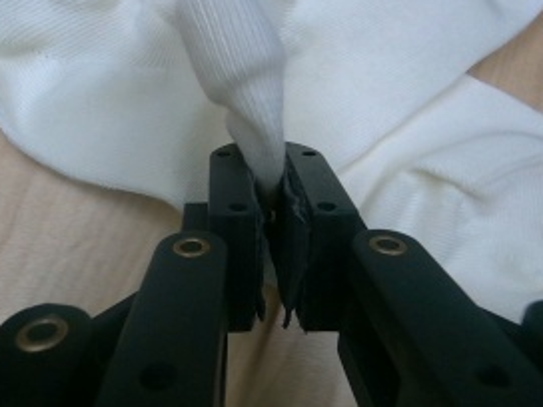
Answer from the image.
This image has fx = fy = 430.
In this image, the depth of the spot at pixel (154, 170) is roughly 11.0 cm.
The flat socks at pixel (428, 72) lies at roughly 13.4 cm from the camera.
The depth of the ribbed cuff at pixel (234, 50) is 8.1 cm.
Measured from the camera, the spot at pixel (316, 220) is 7.8 cm away.
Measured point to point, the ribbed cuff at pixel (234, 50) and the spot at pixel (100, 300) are 6.5 cm apart.
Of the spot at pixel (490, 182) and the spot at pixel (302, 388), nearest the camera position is the spot at pixel (302, 388).
